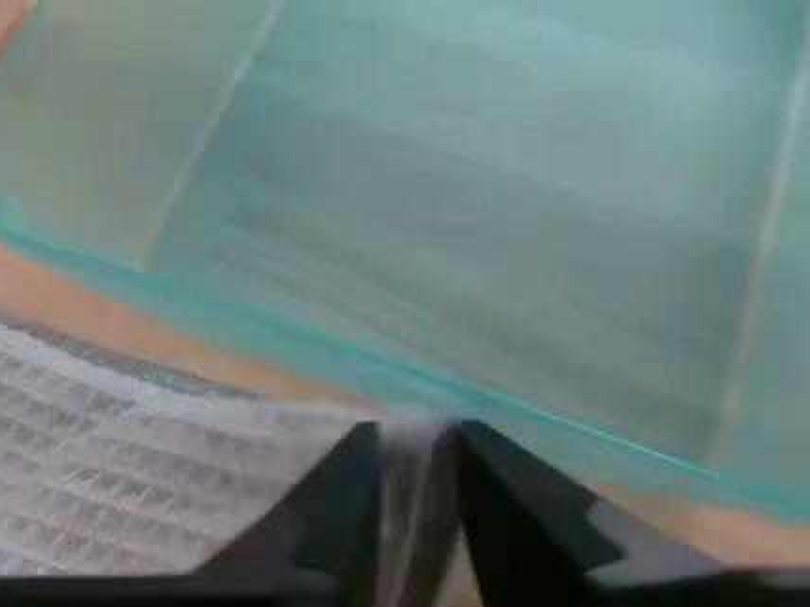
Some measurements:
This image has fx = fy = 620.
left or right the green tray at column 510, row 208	right
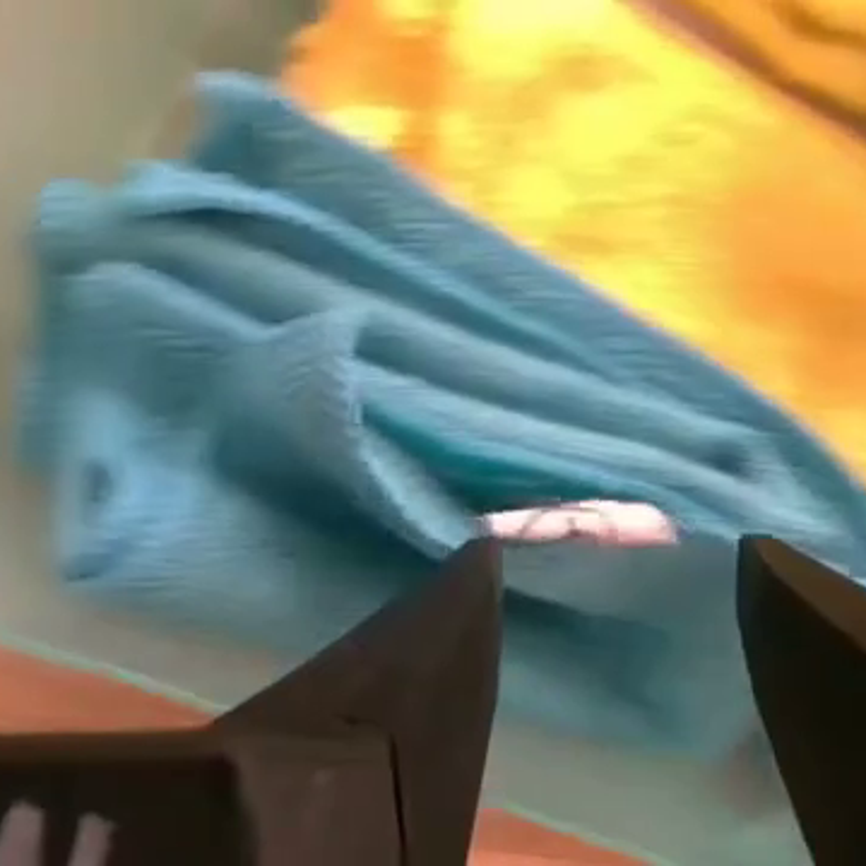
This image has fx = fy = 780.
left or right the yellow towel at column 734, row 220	right
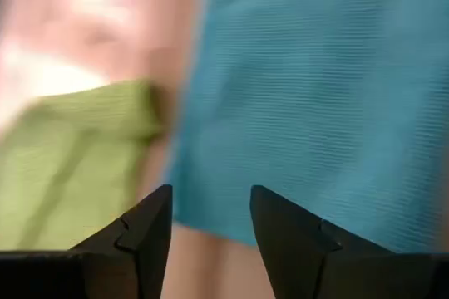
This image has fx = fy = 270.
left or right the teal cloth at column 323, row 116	right
